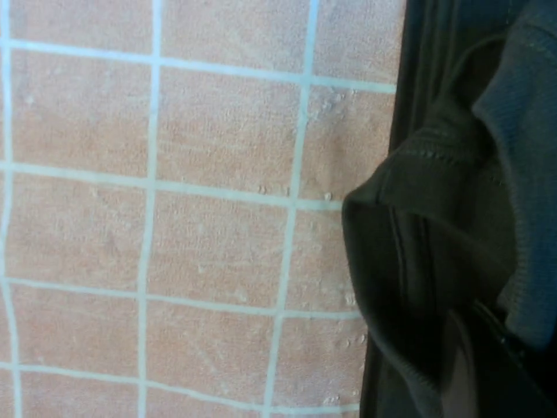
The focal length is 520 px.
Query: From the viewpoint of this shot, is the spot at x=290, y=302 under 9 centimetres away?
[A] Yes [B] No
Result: B
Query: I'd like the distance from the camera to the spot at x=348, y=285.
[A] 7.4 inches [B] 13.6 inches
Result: A
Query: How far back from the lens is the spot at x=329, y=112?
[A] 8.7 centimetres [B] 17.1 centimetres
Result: B
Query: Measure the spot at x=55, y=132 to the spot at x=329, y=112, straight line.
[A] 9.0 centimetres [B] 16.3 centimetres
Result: A
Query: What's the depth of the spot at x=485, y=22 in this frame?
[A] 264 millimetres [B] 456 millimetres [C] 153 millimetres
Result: C
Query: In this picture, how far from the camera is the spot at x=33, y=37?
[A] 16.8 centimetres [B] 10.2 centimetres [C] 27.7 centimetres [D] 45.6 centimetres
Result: A
